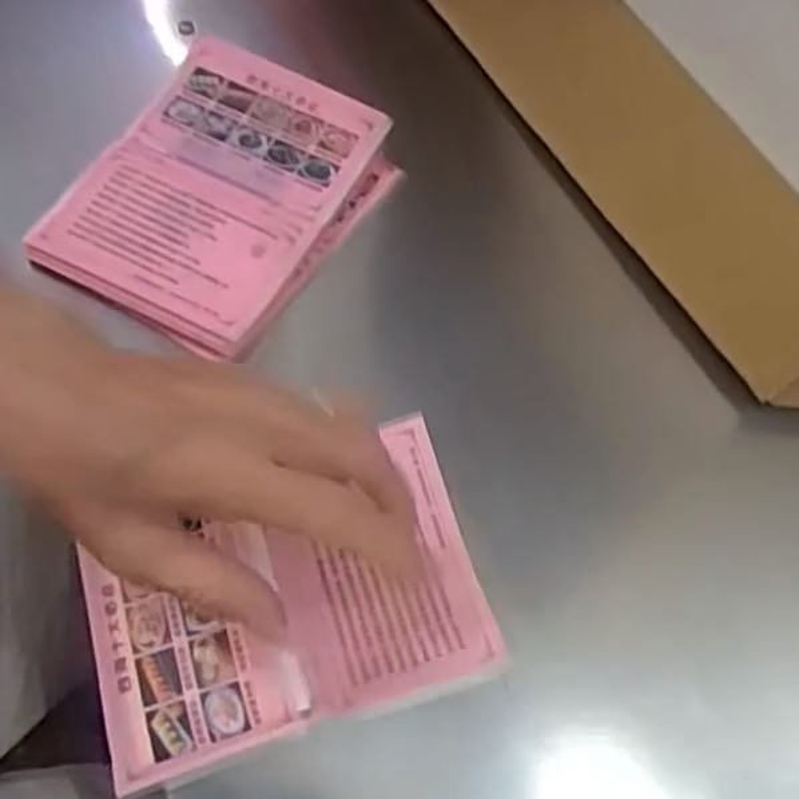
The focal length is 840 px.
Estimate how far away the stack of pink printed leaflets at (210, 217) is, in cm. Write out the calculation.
Edge pixels: (320, 83), (121, 309)
Physical size ≈ 16.1 cm
Apparent size = √((320 - 121)² + (309 - 83)²) = 301 px
Distance from the camera = focal length · physical size / apparent size = 840 · 16.1 / 301 = 44.9 cm
